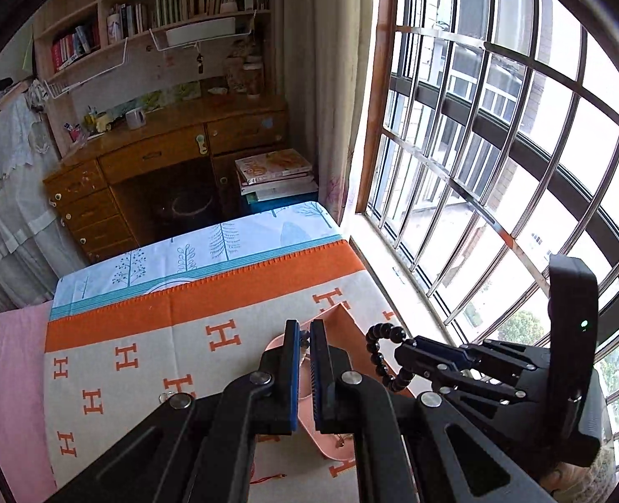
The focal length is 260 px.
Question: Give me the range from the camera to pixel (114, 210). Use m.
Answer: 0.937

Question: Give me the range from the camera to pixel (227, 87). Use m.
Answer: 1.160

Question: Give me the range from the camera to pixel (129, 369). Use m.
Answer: 0.293

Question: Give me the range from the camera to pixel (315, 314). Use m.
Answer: 0.382

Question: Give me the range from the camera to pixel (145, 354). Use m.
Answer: 0.315

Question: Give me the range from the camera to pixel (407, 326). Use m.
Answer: 0.754

